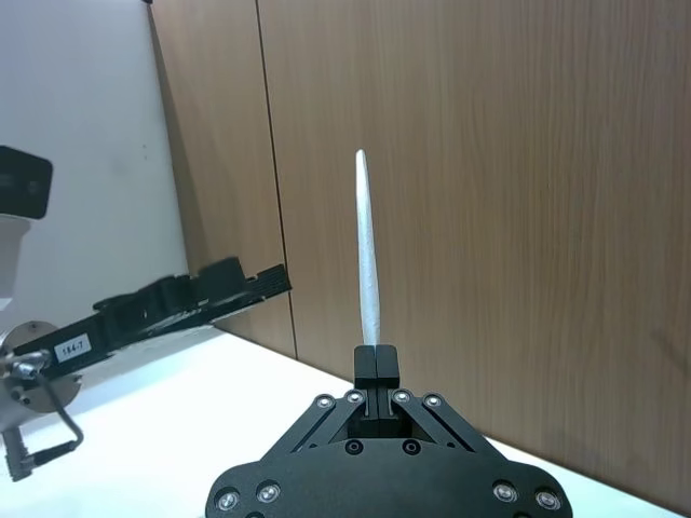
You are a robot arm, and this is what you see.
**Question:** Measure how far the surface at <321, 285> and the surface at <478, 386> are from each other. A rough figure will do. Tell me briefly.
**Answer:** About 26 cm.

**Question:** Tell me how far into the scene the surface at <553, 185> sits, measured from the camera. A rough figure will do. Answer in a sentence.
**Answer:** It's 37 cm away.

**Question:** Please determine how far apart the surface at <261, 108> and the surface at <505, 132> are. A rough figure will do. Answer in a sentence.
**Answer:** My estimate is 38 cm.

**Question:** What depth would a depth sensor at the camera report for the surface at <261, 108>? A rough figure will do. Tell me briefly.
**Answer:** About 63 cm.

